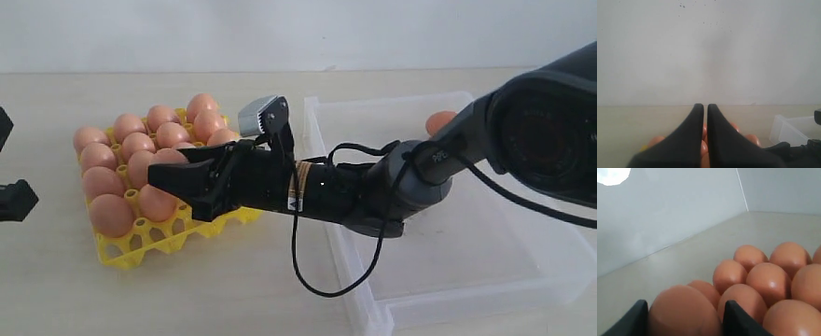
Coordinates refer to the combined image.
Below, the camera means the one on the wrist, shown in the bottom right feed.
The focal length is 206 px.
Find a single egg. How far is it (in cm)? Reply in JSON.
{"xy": [682, 335], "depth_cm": 9.0}
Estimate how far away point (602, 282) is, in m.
0.637
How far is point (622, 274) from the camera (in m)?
0.641
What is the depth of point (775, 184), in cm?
56.6
